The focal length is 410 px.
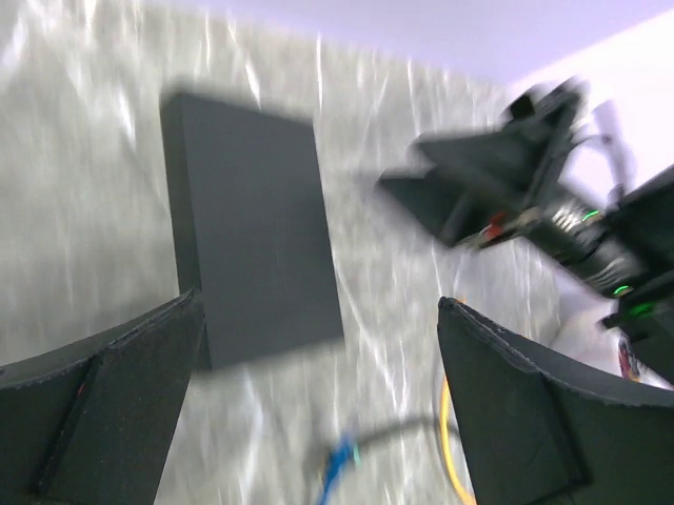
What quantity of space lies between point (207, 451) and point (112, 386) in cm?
15.5

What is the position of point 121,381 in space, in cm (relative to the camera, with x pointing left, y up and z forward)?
(4.9, -2.9, 9.4)

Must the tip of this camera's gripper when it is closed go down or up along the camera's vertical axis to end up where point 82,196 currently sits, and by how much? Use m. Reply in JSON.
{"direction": "up", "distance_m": 0.046}

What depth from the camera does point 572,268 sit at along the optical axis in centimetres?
31.0

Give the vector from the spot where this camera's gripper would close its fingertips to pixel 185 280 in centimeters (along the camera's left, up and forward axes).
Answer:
(7.4, 0.4, 7.0)

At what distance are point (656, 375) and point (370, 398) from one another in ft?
0.693

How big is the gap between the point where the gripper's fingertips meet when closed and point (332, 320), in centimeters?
13.0

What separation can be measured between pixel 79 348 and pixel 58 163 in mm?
142

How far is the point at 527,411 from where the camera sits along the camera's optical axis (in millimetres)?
80

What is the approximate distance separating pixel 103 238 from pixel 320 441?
7.37 inches

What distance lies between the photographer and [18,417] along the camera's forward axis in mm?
64

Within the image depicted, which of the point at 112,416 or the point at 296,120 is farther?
the point at 296,120

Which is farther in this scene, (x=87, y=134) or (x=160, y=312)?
(x=87, y=134)

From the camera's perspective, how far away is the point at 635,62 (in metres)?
0.608

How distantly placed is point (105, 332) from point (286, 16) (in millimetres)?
291

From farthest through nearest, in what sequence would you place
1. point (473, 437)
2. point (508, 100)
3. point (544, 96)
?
point (508, 100)
point (544, 96)
point (473, 437)

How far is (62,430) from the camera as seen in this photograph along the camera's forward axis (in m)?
0.074

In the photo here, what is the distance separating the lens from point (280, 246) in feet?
0.825

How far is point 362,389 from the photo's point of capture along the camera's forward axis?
318 millimetres

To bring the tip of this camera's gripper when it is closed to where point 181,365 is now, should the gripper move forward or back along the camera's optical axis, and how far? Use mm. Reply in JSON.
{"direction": "back", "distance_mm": 21}

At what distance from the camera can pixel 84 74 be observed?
20.9cm

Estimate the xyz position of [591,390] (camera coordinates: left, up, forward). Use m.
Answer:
(-0.043, -0.023, 0.068)

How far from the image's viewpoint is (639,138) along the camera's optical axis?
24.59 inches

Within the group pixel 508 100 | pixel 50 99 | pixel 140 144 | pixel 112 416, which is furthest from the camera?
pixel 508 100

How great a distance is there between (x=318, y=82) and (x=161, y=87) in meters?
0.143

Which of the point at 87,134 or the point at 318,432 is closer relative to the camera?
the point at 87,134

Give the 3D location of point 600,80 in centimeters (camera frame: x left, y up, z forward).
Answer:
(-41.6, 27.5, 64.0)
